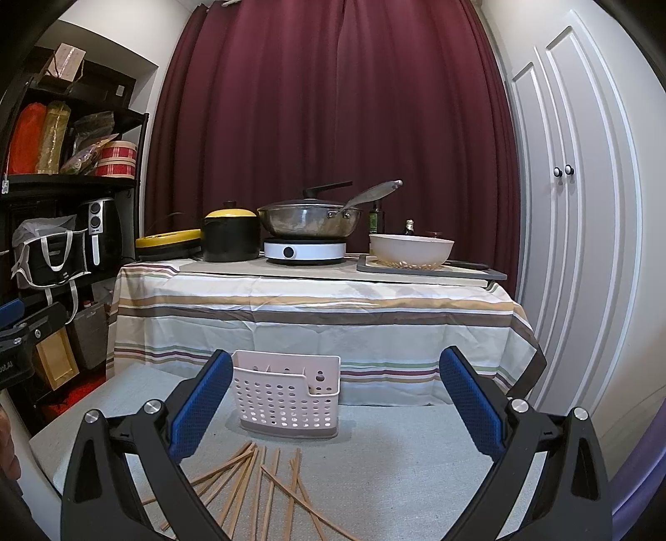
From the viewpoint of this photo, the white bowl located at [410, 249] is 57.8cm away.
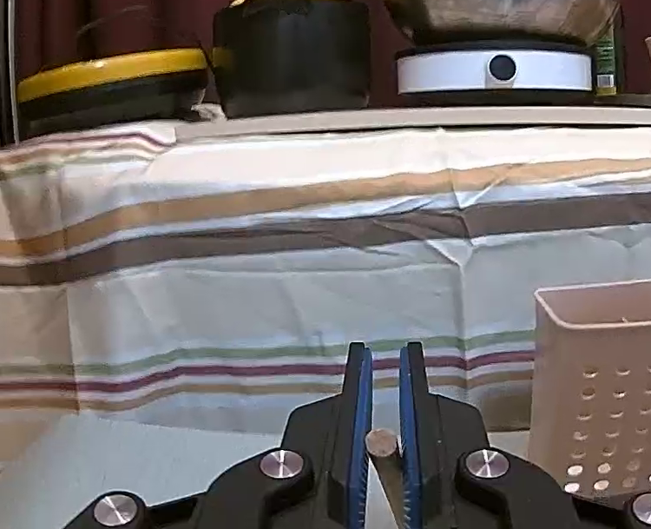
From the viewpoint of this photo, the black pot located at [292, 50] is 60.6cm away.
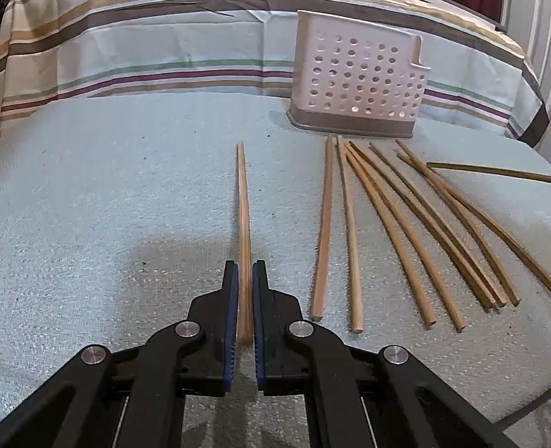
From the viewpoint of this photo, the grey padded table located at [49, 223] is 18.3cm away.
